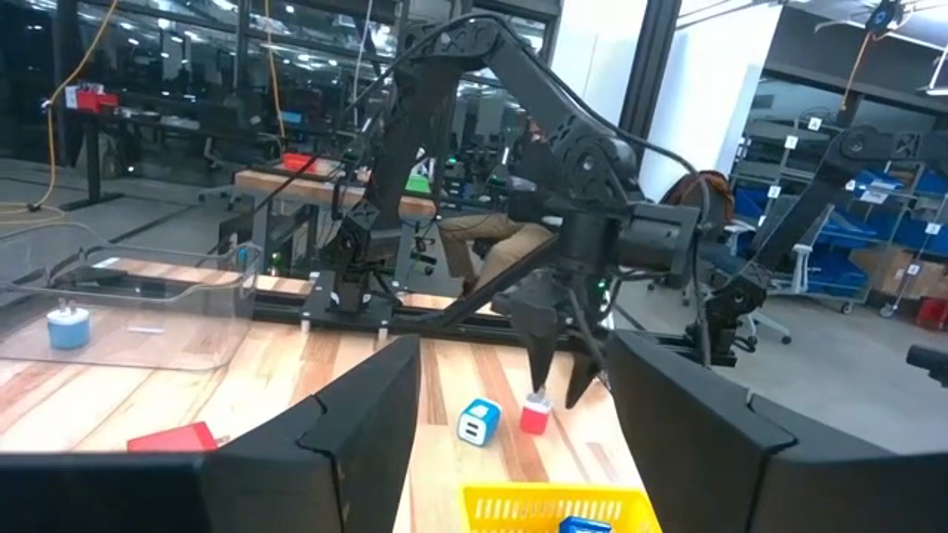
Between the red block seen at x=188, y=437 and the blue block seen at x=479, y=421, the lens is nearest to the red block.
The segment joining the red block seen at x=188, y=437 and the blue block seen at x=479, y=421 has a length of 257mm.
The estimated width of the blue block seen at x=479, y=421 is 39mm.
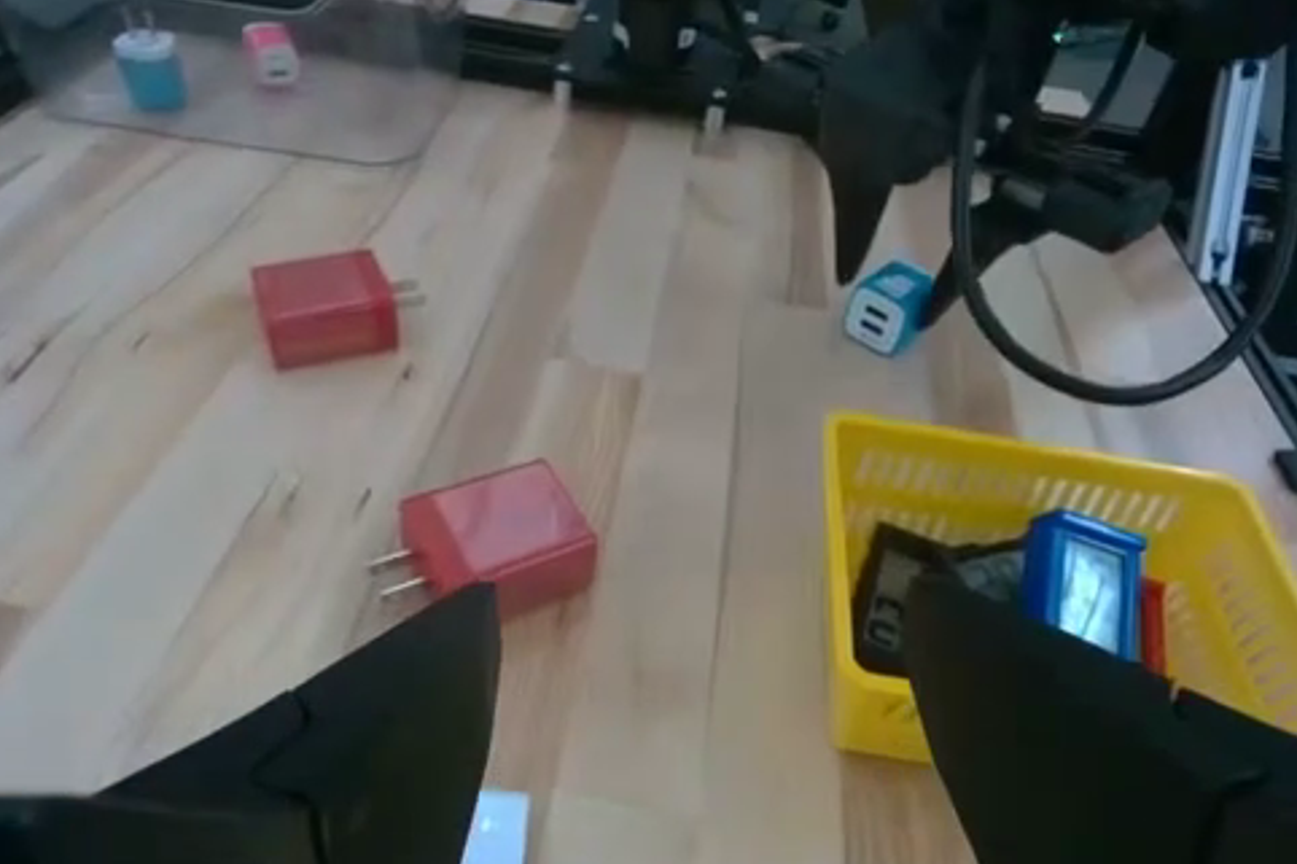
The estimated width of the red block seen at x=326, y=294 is 56mm.
